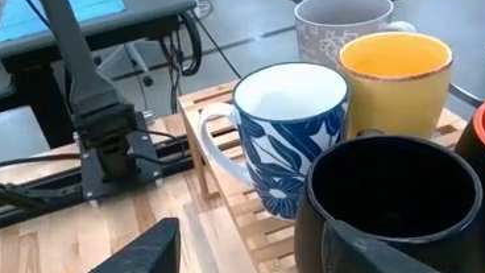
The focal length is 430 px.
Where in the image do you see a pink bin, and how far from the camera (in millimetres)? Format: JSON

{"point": null, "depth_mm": null}

